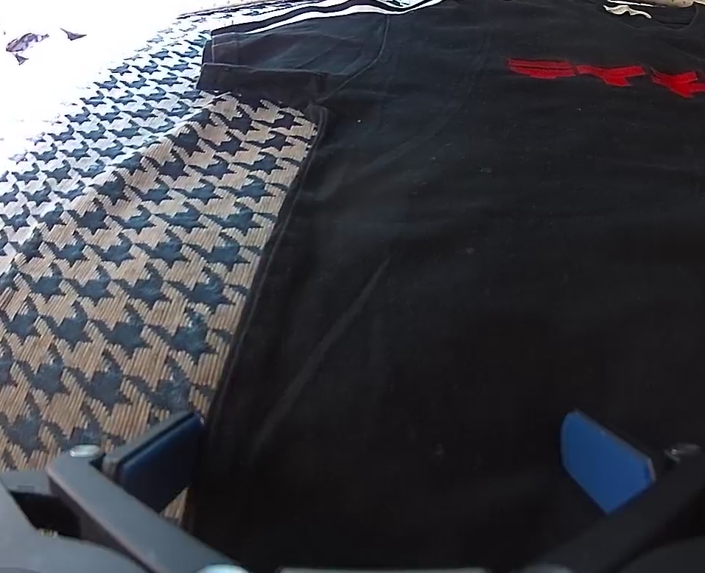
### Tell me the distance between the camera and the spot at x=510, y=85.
28.4 cm.

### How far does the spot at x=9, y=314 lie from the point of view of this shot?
18.6 cm.

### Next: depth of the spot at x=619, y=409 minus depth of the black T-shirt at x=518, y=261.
-4.4 cm.

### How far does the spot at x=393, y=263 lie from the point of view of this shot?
18.9 cm.

